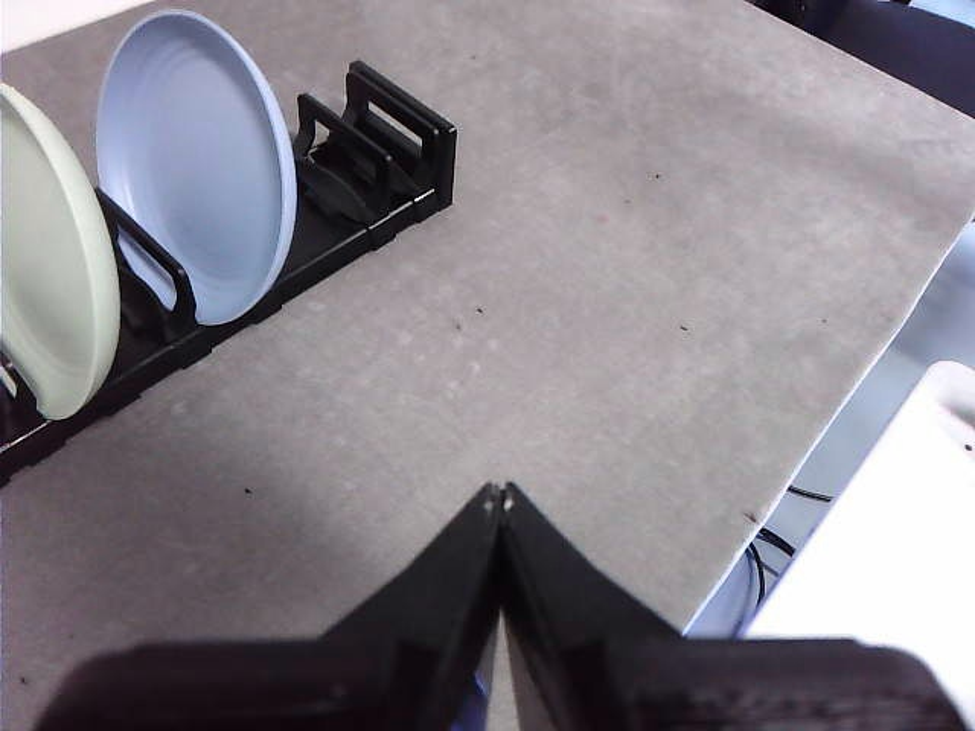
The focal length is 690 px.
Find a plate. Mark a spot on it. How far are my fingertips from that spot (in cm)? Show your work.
Where the fingertips would meet: pixel (498, 506), depth ≈ 13.3 cm
Plate: pixel (191, 137), depth ≈ 47.3 cm
Ahead = object depth - fingertip depth = 47.3 - 13.3 = 34.0 cm
Right of the fingertips ≈ -20.9 cm
Down from the fingertips ≈ -18.3 cm
Total distance = √(ahead² + right² + down²) = √(34.0² + (-20.9)² + (-18.3)²) = 43.9 cm
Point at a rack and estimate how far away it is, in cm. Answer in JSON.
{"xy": [377, 175], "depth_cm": 54.0}
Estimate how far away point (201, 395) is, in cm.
47.1
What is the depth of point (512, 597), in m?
0.105
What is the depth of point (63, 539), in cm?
40.6
